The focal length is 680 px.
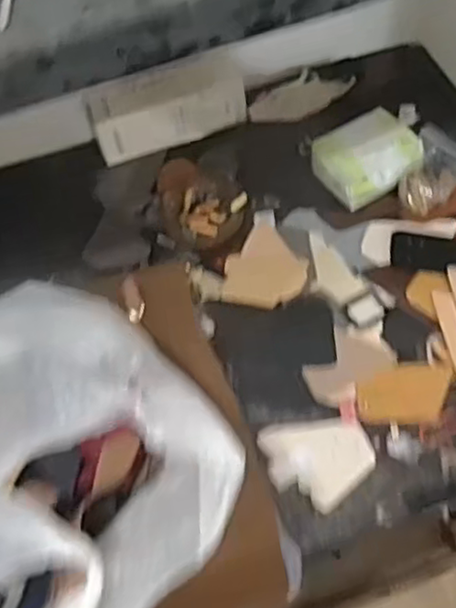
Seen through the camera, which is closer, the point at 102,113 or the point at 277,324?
the point at 277,324

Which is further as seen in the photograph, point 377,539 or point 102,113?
point 377,539

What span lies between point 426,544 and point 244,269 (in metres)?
0.780

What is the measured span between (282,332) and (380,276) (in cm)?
14.0

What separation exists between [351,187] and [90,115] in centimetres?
36.1

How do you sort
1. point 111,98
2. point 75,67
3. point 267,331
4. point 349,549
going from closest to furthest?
point 75,67, point 267,331, point 111,98, point 349,549

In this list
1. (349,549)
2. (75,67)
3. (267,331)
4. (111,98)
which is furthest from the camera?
(349,549)

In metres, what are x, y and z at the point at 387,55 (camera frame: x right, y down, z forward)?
(0.246, -0.382, 1.006)

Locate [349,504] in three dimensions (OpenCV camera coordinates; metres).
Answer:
(0.123, 0.200, 0.701)

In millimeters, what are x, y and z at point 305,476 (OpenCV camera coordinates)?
(81, 176, 716)

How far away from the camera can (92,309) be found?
1.937ft

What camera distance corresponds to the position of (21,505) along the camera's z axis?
500mm

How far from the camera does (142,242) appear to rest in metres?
0.873

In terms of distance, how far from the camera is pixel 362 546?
1.331m

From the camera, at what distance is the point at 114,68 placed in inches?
20.35

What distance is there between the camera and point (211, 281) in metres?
0.835

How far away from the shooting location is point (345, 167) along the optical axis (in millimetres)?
834

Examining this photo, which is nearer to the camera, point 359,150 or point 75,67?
point 75,67

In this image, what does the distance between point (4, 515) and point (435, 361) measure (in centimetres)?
47.5

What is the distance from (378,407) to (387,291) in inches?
5.80

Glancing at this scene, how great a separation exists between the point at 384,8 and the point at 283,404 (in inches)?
24.40

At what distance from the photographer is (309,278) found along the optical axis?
82.4 cm

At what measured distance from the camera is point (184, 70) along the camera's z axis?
0.879 m
